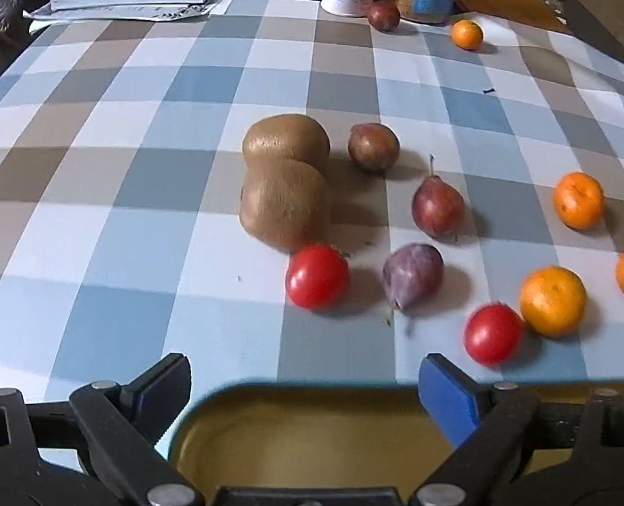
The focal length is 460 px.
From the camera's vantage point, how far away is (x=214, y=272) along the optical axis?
0.897 ft

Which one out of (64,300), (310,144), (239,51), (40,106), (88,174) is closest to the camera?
(64,300)

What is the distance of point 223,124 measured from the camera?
14.19 inches

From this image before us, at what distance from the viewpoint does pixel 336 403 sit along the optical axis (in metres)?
0.212

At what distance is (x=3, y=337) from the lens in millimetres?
232

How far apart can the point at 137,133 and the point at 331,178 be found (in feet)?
0.540

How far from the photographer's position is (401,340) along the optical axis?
0.836 ft

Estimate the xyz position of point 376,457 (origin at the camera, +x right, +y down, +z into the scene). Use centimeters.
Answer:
(3.2, 10.2, 21.0)

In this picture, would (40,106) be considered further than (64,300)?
Yes

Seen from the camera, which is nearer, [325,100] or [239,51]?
[325,100]

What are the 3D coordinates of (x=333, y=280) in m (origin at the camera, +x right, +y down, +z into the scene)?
(0.012, 0.015, 0.249)

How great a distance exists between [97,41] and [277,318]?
1.358ft

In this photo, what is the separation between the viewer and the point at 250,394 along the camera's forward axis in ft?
0.665

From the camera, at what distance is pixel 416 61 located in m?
0.452

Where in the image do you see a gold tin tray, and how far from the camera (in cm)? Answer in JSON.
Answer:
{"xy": [305, 438], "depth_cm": 21.3}

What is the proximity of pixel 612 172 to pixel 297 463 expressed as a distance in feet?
1.272

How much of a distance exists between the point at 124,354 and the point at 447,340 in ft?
0.604

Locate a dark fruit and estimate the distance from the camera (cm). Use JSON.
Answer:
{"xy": [385, 16], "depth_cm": 46.9}

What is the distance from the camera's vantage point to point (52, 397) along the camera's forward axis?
21.5 centimetres
